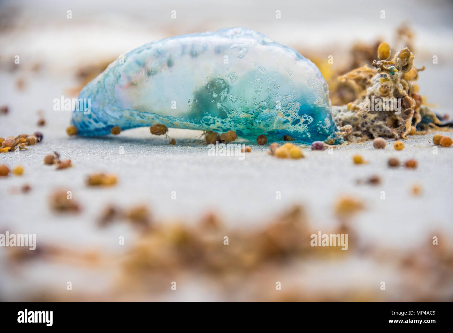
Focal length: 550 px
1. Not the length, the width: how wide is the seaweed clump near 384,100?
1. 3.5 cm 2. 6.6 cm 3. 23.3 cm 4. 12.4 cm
1
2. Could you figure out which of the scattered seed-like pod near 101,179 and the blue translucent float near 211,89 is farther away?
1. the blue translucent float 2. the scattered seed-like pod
1
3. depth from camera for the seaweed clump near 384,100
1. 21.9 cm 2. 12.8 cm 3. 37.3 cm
1
